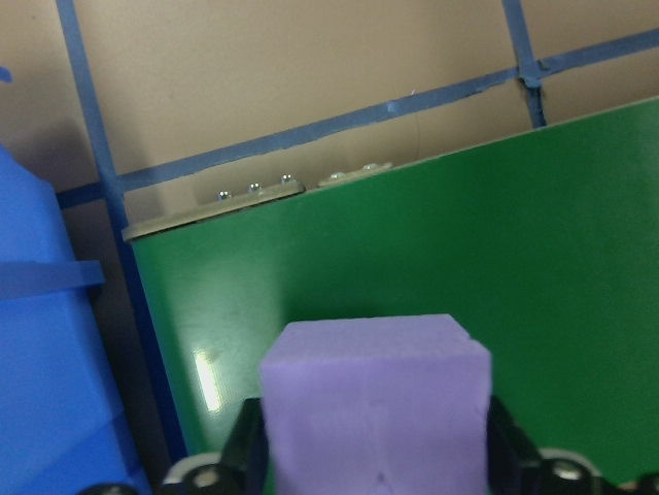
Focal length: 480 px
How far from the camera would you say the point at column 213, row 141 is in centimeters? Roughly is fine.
Approximately 27 centimeters.

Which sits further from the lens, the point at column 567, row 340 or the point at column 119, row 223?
The point at column 119, row 223.

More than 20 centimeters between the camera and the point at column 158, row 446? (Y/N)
Y.

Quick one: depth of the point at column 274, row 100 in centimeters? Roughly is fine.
Approximately 27 centimeters.

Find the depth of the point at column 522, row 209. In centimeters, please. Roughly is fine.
Approximately 20 centimeters.

